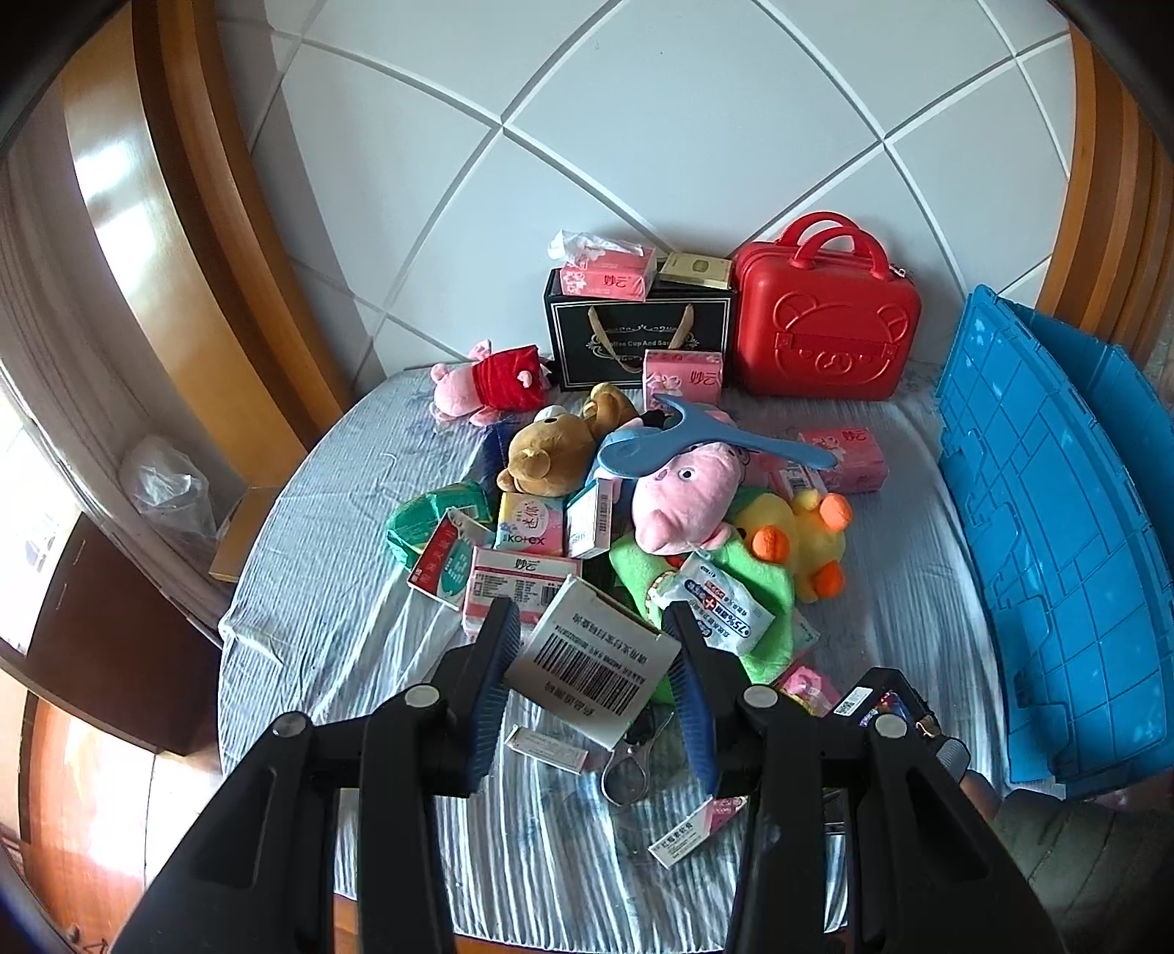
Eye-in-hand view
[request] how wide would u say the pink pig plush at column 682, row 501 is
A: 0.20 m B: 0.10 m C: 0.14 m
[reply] B
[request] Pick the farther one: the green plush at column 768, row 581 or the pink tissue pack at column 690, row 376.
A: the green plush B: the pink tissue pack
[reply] B
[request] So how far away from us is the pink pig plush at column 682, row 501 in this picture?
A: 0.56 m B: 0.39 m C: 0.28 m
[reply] B
